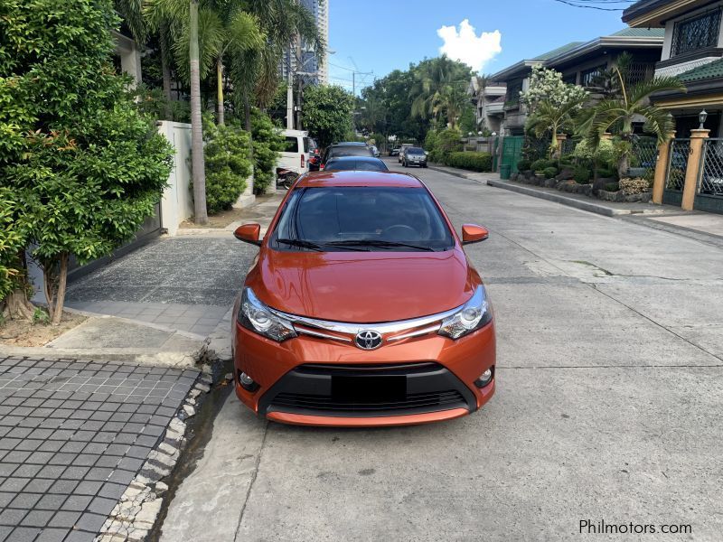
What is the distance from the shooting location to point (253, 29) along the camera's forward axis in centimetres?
1376

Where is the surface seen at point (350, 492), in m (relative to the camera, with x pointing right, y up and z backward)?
(-0.06, -1.21, -3.14)

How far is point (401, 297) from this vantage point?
3.56 meters

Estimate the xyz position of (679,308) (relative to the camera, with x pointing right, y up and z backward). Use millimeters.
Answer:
(3668, -433, -6660)

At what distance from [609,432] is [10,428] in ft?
12.6

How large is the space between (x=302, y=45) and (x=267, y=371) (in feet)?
76.8

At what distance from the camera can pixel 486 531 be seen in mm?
2816

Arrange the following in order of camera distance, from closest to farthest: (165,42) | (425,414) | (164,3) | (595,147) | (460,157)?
1. (425,414)
2. (164,3)
3. (165,42)
4. (595,147)
5. (460,157)

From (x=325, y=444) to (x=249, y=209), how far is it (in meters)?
12.2

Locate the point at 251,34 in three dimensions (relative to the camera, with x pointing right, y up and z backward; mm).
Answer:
(-2598, 5592, -13648)

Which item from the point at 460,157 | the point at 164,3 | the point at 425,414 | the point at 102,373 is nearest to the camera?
the point at 425,414

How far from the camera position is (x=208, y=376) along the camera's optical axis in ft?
15.3

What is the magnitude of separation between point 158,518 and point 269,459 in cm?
73

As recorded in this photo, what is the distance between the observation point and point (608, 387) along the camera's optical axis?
177 inches

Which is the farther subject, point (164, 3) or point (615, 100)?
point (615, 100)

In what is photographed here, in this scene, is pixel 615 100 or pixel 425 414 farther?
pixel 615 100

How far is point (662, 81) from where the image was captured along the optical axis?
17172 mm

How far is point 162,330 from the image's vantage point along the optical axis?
5375 mm

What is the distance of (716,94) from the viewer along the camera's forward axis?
17078 millimetres

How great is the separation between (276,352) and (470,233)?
2.31 meters

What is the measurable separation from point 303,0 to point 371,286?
82.0 feet

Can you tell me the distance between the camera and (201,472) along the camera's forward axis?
339 centimetres
